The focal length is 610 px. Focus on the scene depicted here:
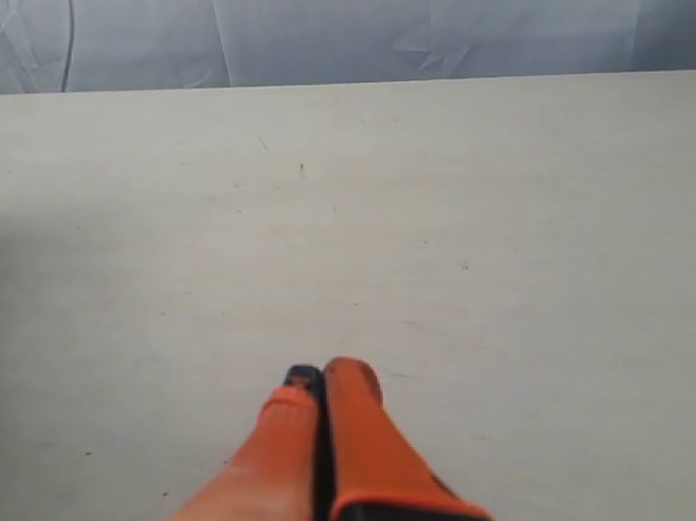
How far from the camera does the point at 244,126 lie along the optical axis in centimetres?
60.3

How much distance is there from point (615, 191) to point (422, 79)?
1.102 ft

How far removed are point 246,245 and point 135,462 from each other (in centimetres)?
18.1

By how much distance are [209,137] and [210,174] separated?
0.237ft

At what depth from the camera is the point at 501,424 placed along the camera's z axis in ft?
1.049

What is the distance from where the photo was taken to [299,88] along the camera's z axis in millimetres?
672

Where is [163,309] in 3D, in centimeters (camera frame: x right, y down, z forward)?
(-12.1, 3.2, 40.0)

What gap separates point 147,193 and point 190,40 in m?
0.318

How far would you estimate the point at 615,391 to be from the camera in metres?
0.333

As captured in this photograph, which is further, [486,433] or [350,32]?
[350,32]

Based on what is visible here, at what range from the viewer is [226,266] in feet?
1.415

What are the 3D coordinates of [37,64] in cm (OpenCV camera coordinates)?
(-40.9, -25.9, 79.2)

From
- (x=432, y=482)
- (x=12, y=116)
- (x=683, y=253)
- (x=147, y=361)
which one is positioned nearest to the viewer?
(x=432, y=482)

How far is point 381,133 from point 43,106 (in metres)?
0.390

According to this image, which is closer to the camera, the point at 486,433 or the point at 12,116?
the point at 486,433

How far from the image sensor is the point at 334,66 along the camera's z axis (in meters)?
0.746

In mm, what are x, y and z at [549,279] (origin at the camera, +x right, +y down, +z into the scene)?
(131, 12, 403)

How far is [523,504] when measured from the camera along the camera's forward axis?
11.29 inches

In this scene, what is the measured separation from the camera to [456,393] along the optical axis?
336mm

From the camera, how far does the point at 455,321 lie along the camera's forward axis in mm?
378

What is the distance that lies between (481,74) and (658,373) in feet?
1.587

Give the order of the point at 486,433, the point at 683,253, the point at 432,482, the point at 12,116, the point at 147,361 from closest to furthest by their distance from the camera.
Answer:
the point at 432,482
the point at 486,433
the point at 147,361
the point at 683,253
the point at 12,116

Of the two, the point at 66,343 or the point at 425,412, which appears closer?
the point at 425,412
